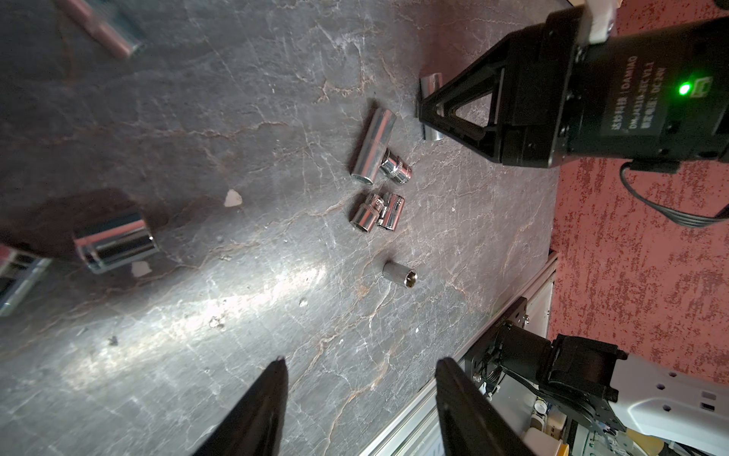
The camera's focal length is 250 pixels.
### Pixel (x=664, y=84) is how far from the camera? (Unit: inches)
4.4 inches

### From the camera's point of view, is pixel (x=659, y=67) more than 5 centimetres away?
yes

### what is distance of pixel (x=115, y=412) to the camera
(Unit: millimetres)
117 millimetres

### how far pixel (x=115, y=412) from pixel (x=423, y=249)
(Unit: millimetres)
230 millimetres

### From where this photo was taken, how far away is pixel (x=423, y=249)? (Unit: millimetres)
255 millimetres

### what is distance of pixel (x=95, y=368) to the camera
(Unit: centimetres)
11.0 centimetres

